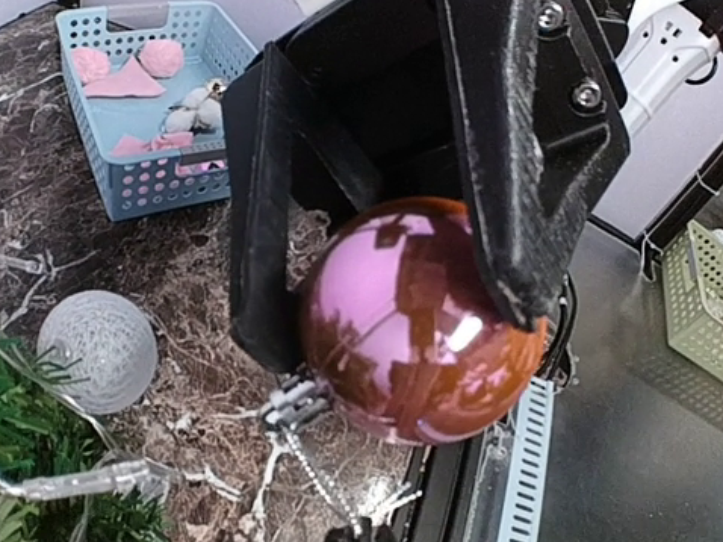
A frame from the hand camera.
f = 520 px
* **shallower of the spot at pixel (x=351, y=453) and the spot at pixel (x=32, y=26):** The spot at pixel (x=351, y=453).
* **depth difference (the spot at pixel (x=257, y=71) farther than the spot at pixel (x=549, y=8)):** 1.2 inches.
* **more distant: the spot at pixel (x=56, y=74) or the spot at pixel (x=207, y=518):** The spot at pixel (x=56, y=74).
